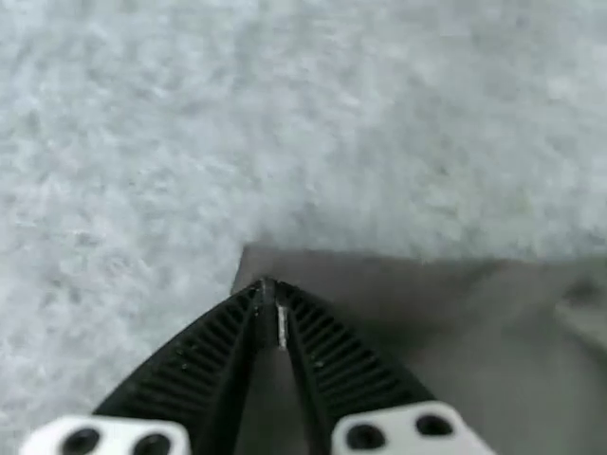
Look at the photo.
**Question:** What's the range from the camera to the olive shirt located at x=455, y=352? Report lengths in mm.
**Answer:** 143mm

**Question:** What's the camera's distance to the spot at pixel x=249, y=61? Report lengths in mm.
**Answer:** 115mm

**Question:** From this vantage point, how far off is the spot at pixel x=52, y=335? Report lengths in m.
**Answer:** 0.120m

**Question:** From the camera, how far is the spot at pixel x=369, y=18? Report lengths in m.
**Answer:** 0.119m

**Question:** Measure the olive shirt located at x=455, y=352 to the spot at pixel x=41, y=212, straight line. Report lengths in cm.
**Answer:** 13.1cm

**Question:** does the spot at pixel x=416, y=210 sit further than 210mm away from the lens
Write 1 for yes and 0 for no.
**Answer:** 0

